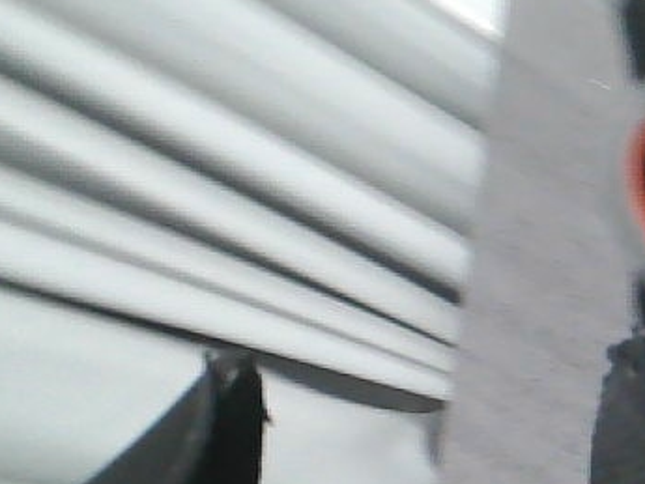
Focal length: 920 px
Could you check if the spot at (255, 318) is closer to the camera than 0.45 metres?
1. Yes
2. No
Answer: 2
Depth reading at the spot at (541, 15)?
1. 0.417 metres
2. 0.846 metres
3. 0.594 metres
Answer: 2
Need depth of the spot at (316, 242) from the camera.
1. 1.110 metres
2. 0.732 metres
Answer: 2
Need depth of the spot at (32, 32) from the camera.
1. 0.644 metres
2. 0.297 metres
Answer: 1
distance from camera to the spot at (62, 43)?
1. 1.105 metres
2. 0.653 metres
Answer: 2
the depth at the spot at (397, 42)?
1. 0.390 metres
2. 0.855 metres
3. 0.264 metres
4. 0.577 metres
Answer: 2
